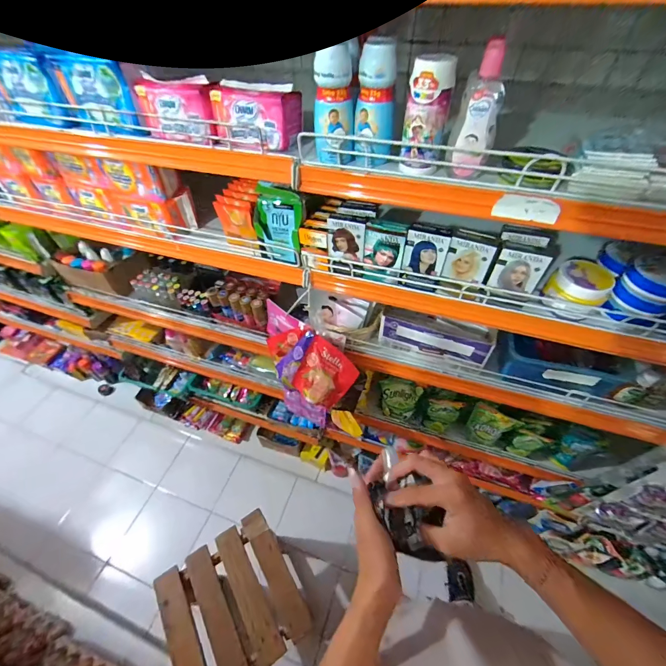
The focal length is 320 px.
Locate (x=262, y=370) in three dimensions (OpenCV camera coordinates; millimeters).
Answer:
(-227, 120, 1022)

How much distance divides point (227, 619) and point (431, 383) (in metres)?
0.86

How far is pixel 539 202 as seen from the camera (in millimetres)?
390

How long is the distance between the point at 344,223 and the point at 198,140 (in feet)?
0.85

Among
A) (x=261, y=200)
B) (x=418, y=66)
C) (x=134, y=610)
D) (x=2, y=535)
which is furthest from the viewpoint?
(x=2, y=535)

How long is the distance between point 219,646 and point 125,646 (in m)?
0.47

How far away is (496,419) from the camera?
799mm

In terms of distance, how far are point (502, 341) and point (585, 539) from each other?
2.998 feet

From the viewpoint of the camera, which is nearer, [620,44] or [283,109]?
[283,109]

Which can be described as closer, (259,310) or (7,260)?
(259,310)

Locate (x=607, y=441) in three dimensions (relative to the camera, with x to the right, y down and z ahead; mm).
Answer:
(648, 257, 752)

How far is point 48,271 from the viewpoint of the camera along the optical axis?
96.4 cm

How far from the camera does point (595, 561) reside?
1.03 meters

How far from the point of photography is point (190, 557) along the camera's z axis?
95.0 centimetres

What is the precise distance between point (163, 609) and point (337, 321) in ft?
3.08

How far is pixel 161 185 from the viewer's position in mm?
598

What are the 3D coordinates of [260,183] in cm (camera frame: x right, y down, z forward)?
(-12.8, -26.4, 56.0)

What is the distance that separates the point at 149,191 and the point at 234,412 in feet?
3.09

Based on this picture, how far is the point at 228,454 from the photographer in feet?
4.98

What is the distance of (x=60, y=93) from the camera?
0.52m

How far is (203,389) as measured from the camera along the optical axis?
4.220 feet

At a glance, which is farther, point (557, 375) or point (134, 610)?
point (134, 610)

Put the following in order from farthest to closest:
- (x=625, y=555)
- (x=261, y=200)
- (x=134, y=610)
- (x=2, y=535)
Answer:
(x=2, y=535)
(x=134, y=610)
(x=625, y=555)
(x=261, y=200)
